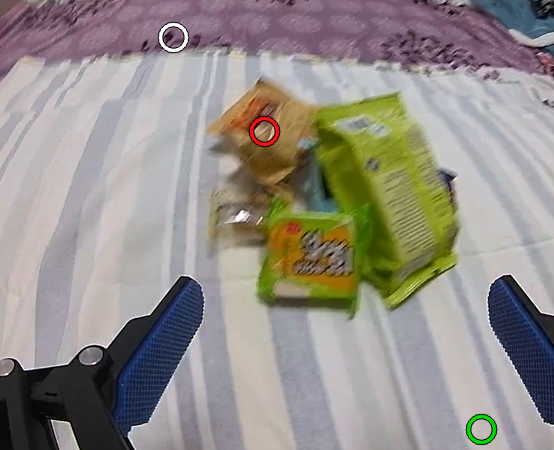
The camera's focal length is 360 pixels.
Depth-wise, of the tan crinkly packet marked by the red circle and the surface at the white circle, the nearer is the tan crinkly packet marked by the red circle.
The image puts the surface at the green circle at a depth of 19.3 cm.
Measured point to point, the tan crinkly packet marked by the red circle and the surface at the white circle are 50.2 cm apart.
